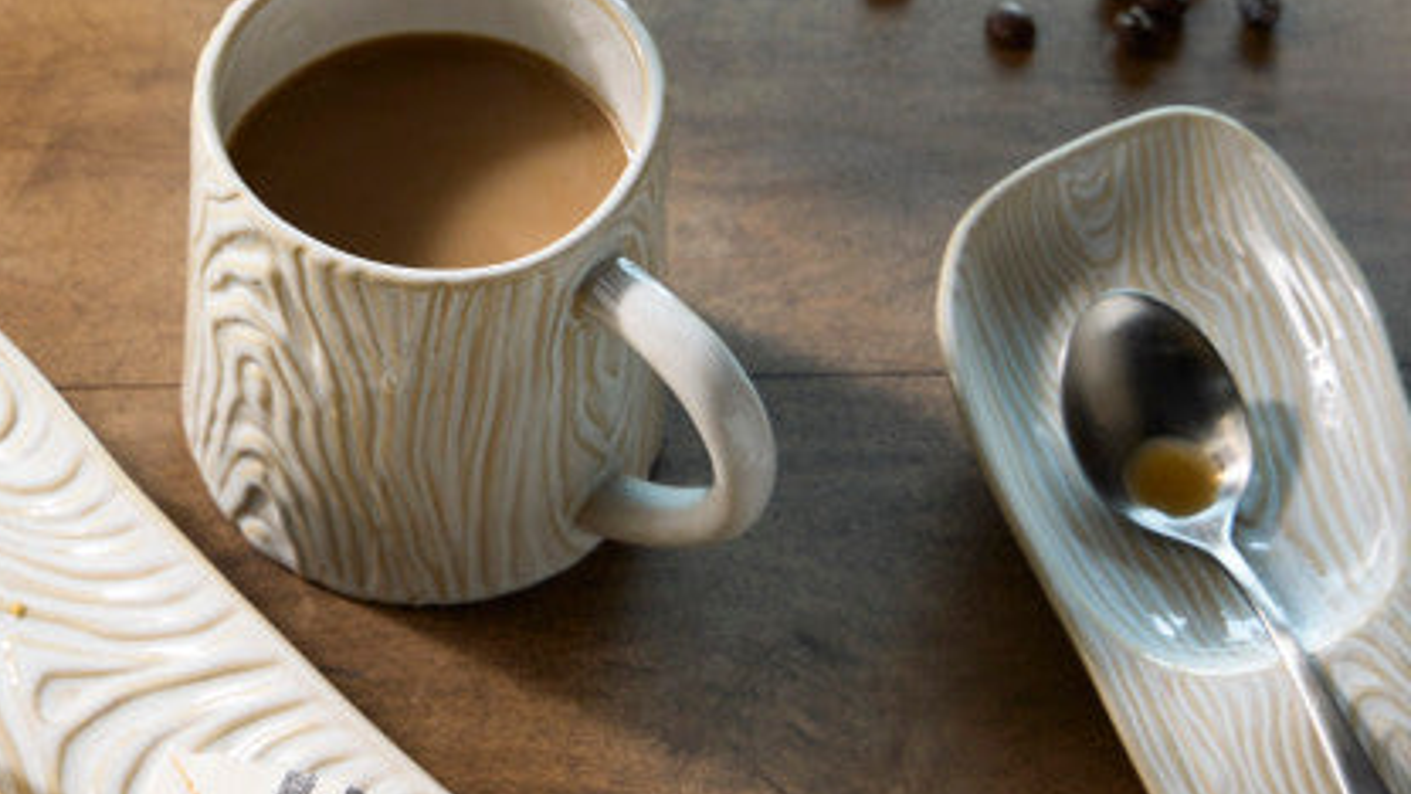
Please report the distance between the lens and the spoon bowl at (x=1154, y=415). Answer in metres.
The camera is 0.814 m from the spoon bowl at (x=1154, y=415).

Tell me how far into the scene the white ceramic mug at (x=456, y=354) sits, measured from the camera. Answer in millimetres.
748 mm from the camera.

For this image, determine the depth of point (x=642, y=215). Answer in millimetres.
About 755 mm from the camera.

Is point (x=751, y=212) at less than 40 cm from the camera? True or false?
false

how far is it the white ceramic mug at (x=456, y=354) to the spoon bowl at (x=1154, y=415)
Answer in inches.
They're about 5.8 in apart.

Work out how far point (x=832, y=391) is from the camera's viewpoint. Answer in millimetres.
It's 834 mm away.

